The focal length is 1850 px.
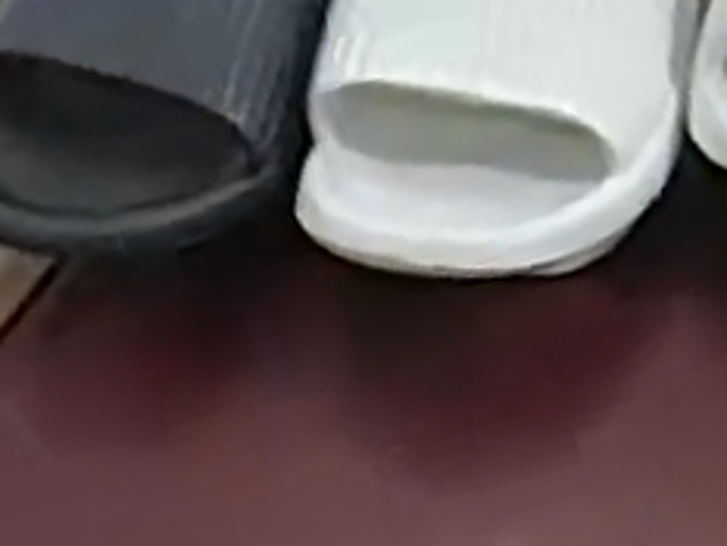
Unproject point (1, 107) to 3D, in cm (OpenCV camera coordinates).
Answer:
(-11.1, -5.1, 59.5)

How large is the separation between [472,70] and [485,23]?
0.018 metres

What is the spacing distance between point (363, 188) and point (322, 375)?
126 millimetres

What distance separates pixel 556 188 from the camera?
0.566 meters

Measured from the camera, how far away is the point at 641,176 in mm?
576

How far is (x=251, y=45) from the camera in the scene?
0.595 meters

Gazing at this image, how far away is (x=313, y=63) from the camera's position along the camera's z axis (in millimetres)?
594

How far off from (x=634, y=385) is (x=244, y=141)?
18.7cm

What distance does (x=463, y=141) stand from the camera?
570 mm

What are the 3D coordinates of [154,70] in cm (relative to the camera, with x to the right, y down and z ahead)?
(-6.4, -6.3, 59.3)

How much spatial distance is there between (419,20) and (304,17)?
39mm

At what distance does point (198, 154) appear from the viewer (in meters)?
0.593

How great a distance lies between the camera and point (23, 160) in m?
0.595

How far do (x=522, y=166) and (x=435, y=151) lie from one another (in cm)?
2.7

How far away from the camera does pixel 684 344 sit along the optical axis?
0.669 m

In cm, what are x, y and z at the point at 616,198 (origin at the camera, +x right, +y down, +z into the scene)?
(7.8, -2.3, 57.0)

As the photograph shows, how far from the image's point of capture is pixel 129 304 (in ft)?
2.120

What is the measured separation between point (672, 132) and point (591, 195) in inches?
1.73
